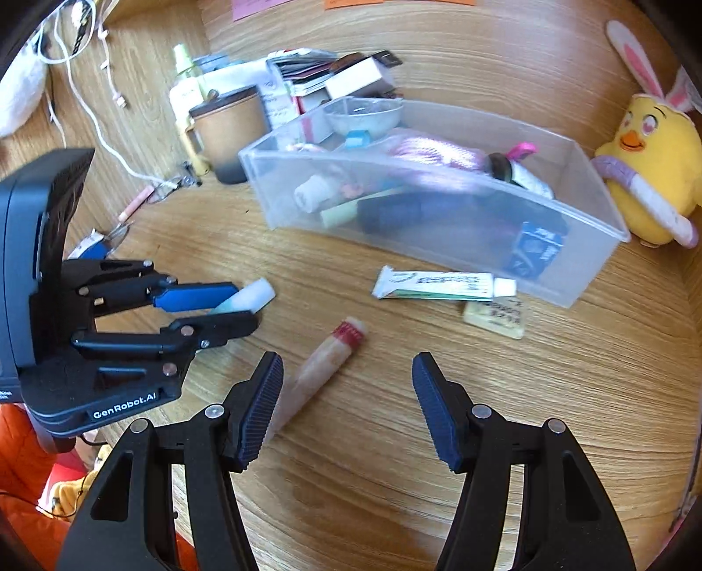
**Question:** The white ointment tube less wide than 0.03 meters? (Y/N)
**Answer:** Y

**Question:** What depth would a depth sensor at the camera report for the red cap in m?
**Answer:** 0.141

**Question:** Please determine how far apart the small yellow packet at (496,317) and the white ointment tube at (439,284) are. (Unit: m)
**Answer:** 0.039

